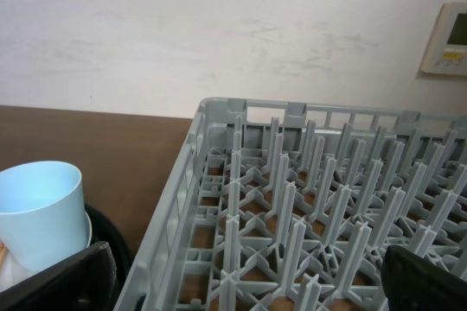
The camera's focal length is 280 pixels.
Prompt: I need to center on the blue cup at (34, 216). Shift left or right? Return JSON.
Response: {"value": "left"}

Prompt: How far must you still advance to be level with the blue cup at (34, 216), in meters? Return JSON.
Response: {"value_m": 0.100}

